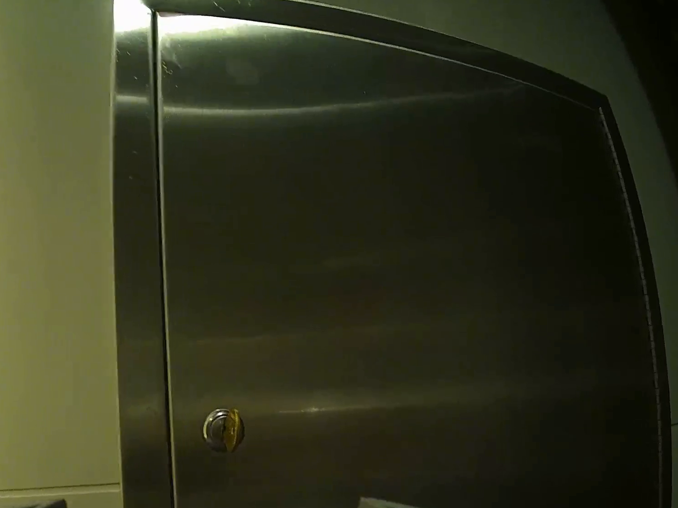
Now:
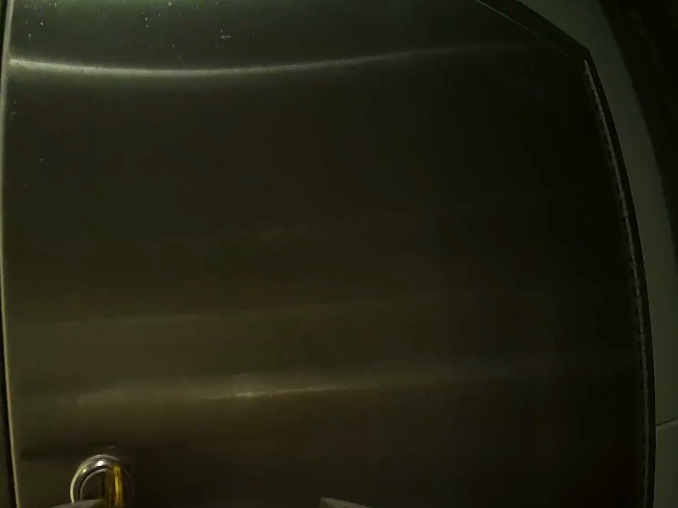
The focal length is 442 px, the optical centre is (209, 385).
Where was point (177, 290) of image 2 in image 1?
[269, 308]
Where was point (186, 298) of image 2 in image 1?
[275, 313]
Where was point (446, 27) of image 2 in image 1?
[467, 103]
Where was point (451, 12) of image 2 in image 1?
[472, 89]
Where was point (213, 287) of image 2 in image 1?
[292, 307]
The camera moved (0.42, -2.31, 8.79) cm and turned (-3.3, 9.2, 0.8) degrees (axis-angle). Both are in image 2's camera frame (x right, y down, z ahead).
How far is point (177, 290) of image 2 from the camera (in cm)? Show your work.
In image 1: (269, 308)
Lens distortion: small
Without the rotation = (269, 308) rotated by (3.3, -9.2, -0.8) degrees = (197, 282)
Disparity in x = 197 − 177 = 20 px
Pixels from centre = 197 − 209 = -12 px
Depth = (focal length × move right − pixels from centre × move ahead) / disparity = (442 × 0.42 − (-12) × 8.79) / 20 = (185.64 − (-105.48)) / 20 = 291.12 / 20 = 14.6 cm
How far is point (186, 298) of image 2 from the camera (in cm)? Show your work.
In image 1: (275, 313)
Lens distortion: small
Without the rotation = (275, 313) rotated by (3.3, -9.2, -0.8) degrees = (203, 287)
Disparity in x = 203 − 186 = 17 px
Pixels from centre = 203 − 209 = -6 px
Depth = (focal length × move right − pixels from centre × move ahead) / disparity = (442 × 0.42 − (-6) × 8.79) / 17 = (185.64 − (-52.74)) / 17 = 238.38 / 17 = 14.0 cm
